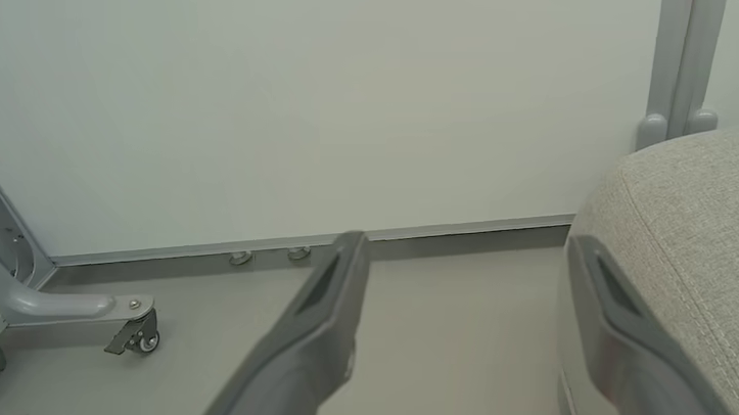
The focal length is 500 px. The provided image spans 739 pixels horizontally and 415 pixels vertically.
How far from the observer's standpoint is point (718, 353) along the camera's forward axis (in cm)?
23.4

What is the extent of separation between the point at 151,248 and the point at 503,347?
1.898ft

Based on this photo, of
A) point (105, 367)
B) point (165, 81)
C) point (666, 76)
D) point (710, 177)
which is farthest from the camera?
point (105, 367)

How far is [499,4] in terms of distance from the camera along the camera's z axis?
585 millimetres

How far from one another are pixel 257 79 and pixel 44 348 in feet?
1.785

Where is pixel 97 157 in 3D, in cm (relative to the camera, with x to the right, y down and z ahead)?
(-38.2, -7.0, 77.4)

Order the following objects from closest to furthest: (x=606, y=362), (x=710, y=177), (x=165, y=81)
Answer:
(x=606, y=362) < (x=710, y=177) < (x=165, y=81)

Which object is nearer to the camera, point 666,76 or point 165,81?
point 666,76

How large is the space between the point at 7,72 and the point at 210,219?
0.315 m

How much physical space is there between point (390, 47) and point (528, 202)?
30.7cm

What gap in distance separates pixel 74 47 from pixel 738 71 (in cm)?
85.2

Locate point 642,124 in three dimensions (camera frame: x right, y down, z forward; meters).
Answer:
(0.371, -0.113, 0.634)

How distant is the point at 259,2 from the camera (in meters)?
0.621

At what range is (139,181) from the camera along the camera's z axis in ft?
2.592

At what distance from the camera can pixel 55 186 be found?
0.809m

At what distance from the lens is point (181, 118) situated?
0.722 meters

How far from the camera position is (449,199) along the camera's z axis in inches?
29.52

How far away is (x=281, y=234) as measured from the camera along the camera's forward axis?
82.2 cm

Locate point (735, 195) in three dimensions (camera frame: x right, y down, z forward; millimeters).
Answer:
(241, -8, 296)

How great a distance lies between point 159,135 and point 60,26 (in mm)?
170

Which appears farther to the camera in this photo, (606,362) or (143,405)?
(143,405)

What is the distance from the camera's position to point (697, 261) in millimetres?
276

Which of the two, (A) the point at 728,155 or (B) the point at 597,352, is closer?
(B) the point at 597,352
